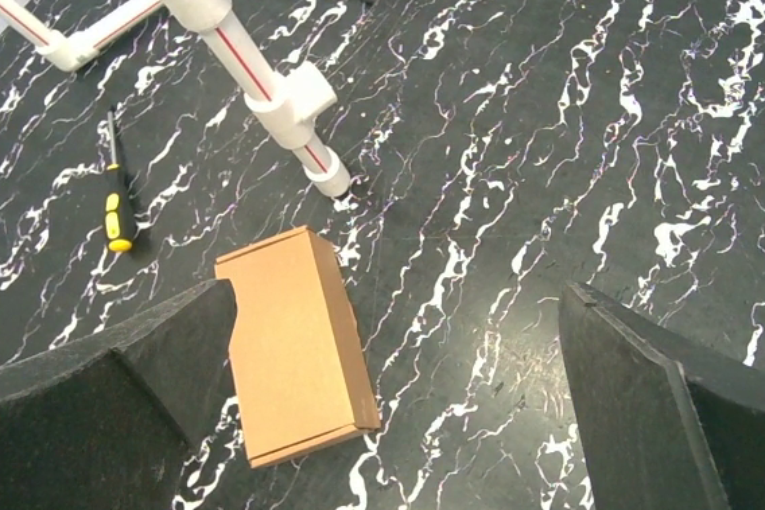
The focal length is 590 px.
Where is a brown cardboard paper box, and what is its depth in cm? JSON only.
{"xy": [301, 376], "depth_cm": 47.2}
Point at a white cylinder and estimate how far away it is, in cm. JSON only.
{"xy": [30, 28], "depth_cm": 65.0}
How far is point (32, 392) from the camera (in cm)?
7.6
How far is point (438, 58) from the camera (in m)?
0.624
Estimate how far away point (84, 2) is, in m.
0.762
